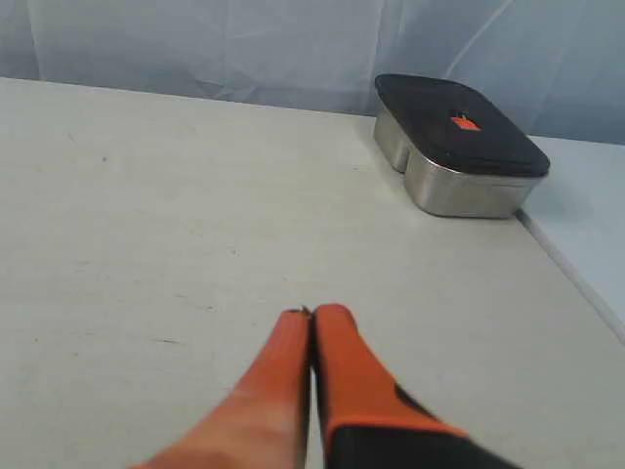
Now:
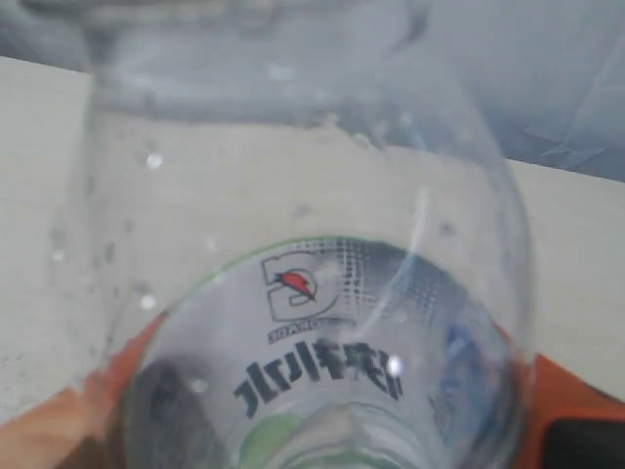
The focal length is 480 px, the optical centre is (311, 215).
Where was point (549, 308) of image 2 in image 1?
[177, 168]
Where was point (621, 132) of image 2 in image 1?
[257, 71]
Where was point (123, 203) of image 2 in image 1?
out of view
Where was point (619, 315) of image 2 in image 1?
[231, 167]
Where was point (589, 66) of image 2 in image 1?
[214, 19]
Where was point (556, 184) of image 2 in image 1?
[208, 106]
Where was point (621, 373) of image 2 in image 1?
[221, 194]
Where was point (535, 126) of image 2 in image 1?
[196, 73]
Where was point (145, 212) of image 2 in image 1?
out of view
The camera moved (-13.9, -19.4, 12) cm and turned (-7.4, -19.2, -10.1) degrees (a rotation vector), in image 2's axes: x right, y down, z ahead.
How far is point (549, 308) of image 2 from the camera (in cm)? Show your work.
Same point in image 1: (177, 168)
Lens distortion: small
Without the rotation = (177, 168) rotated by (7.4, 19.2, 10.1) degrees = (355, 98)
Parallax in y = 98 - 308 = -210 px
Pixels from centre = 98 - 215 = -117 px
Depth = (focal length * move down - pixels from centre * move ahead) / parallax = (480 * (-19.4) - (-117) * 12) / (-210) = (-9312 - (-1404)) / (-210) = -7908 / (-210) = 37.7 cm
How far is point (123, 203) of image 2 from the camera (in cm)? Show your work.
Same point in image 1: out of view, so can't triangulate
Estimated depth: about 41.0 cm
